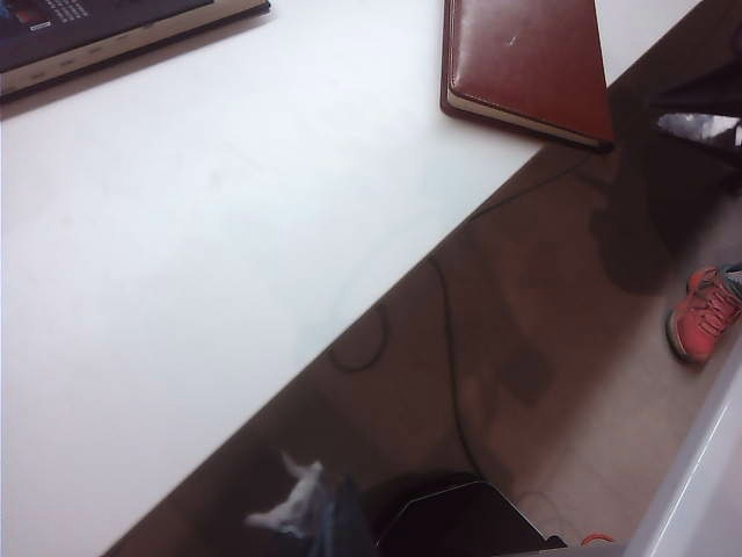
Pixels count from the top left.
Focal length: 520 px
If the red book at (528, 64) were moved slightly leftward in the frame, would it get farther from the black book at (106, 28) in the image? no
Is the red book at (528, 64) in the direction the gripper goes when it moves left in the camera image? no
